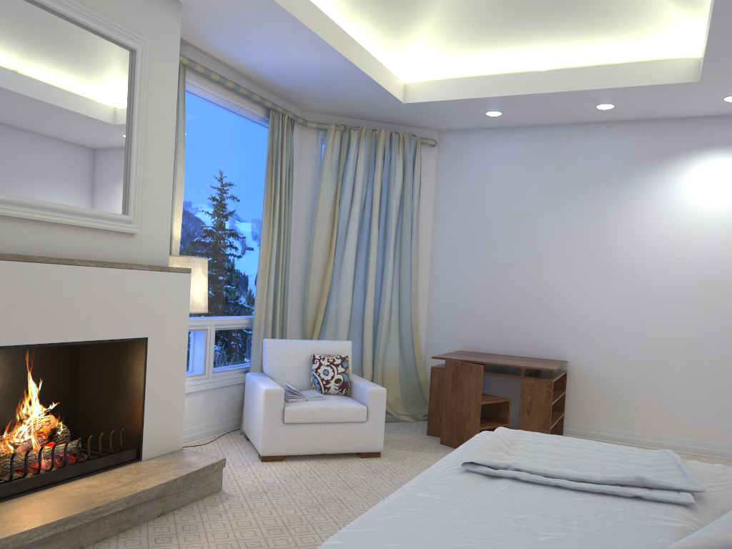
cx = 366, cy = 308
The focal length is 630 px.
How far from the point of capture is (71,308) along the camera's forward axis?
2.68 m

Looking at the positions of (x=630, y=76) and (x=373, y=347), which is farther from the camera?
(x=373, y=347)

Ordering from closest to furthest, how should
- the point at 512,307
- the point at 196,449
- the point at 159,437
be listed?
the point at 159,437, the point at 196,449, the point at 512,307

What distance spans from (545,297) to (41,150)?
3.84 meters

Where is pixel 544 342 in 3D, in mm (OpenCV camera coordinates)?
(1459, 280, 5178)

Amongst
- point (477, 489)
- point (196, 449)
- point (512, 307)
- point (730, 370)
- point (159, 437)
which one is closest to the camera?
point (477, 489)

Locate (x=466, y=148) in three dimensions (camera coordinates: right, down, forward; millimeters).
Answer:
(864, -1378, 5446)

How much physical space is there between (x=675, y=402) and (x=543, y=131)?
7.75 ft

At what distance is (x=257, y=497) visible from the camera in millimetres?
3181

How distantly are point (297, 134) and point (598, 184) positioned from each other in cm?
243

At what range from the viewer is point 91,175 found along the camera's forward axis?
283 cm

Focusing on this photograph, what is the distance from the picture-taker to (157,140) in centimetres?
320

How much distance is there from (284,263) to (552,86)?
2307 mm

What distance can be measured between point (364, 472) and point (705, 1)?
3304 millimetres

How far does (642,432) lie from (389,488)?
8.03 feet

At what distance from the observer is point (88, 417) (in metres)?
3.26

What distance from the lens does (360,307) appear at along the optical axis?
17.5 ft

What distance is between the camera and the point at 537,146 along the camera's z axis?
17.1ft

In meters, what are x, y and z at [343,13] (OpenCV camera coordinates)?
(-0.14, -1.82, 3.91)

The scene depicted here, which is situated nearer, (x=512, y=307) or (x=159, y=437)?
(x=159, y=437)

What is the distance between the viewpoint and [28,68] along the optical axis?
2.53 m

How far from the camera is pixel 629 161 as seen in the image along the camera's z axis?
193 inches

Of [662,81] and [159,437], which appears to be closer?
[159,437]
